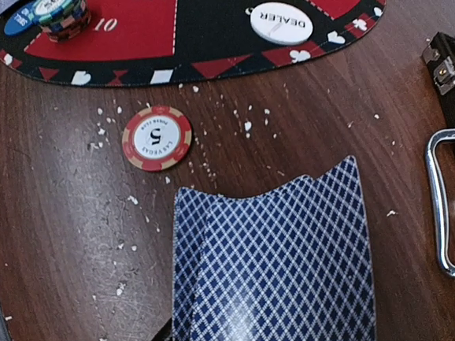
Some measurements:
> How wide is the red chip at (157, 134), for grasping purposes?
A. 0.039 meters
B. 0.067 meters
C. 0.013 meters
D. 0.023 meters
A.
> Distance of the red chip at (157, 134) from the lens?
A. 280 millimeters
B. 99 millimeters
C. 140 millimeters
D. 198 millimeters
C.
